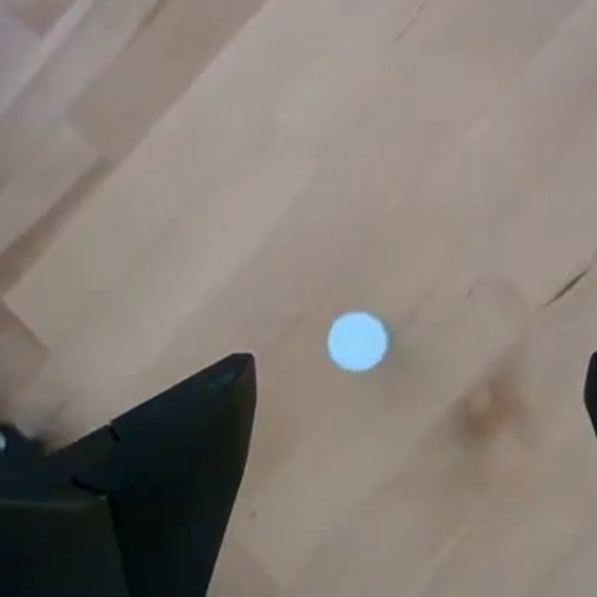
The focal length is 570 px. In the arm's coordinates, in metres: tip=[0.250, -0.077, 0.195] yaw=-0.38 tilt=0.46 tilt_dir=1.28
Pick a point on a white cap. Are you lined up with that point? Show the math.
White cap: at (357, 332)
Where the gripper would land: (402, 359)
Offset right in the image: about -0.020 m
Offset up in the image: about 0.013 m
Image right, in the arm's axes = (cos(yaw), sin(yaw)) = (cos(-0.38), sin(-0.38)) = (0.929, -0.371)
Image up, in the arm's axes = (-sin(yaw), cos(yaw)) = (0.371, 0.929)
Move = offset right * image right + offset up * image up = -0.020 * (0.929, -0.371) + 0.013 * (0.371, 0.929) = (-0.014, 0.019) m
Target = tip + move = (0.250, -0.077) + (-0.014, 0.019) = (0.236, -0.058) m
Length of the move = sqrt((-0.014)^2 + 0.019^2) = 0.024 m
Lined up (within 0.02 m)? 0.024 >= 0.02, so no
